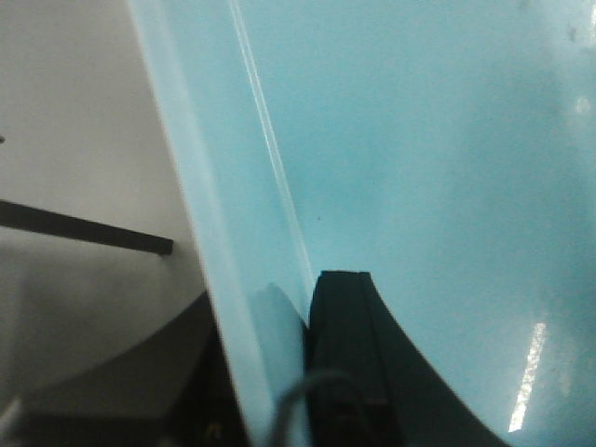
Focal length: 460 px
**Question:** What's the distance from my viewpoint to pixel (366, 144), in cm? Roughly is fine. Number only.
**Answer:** 18

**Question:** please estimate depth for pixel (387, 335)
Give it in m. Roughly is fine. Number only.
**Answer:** 0.09

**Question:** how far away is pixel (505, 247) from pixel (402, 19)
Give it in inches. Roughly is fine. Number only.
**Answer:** 4

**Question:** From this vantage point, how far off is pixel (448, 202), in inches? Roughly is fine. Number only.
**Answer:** 7

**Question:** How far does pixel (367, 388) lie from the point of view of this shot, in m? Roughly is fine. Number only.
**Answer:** 0.07

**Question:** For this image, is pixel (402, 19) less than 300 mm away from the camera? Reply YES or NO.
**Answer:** YES

